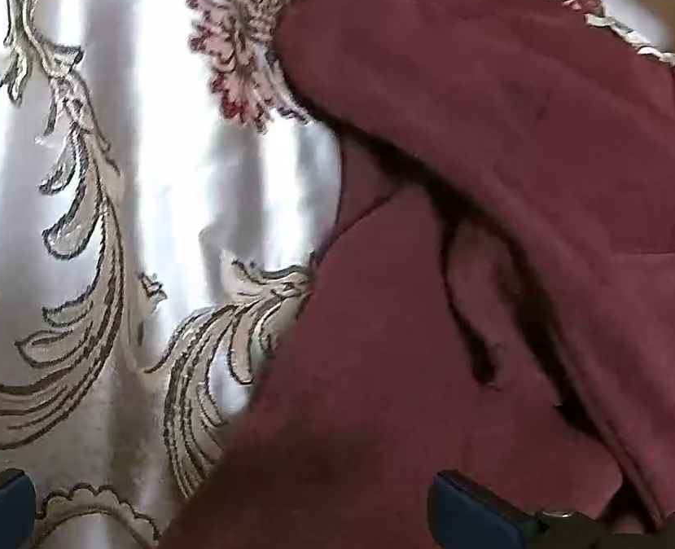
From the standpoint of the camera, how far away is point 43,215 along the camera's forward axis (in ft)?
0.545

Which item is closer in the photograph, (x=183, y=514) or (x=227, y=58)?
(x=183, y=514)

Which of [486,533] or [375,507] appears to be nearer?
[486,533]

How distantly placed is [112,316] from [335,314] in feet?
0.274

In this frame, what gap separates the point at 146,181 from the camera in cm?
19.7

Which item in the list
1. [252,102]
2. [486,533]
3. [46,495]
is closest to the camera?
[486,533]

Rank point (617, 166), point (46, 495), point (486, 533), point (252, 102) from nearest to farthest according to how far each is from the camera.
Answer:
point (486, 533) → point (46, 495) → point (252, 102) → point (617, 166)

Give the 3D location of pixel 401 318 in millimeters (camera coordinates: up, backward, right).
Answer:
(-17, -237, 25)

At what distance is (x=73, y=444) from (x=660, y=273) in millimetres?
327

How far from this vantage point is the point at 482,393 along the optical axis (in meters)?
0.243

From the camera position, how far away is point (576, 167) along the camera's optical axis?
0.338 m

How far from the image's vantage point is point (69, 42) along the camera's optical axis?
7.21 inches

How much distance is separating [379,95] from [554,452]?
0.572ft

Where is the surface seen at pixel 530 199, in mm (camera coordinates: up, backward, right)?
(38, -293, 97)

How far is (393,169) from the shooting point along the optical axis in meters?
0.284

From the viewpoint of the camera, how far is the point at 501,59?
0.358m

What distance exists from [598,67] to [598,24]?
6.7cm

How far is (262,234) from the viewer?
23.5 centimetres

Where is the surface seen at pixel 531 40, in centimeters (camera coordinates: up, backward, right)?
(16.7, -40.0, 14.3)

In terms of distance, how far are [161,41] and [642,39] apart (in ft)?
1.567

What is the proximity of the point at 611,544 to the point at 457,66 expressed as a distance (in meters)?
0.280

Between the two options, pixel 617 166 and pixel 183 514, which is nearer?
pixel 183 514

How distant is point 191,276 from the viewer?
0.204 metres
